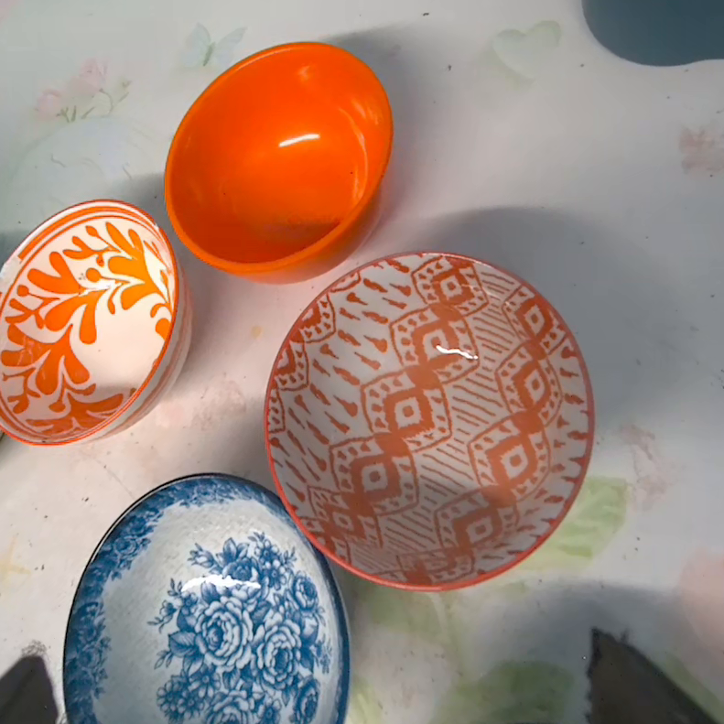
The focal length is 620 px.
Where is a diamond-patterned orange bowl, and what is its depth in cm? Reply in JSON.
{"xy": [429, 418], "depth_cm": 26.9}
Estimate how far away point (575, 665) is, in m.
0.232
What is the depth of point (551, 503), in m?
0.207
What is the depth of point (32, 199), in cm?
41.4
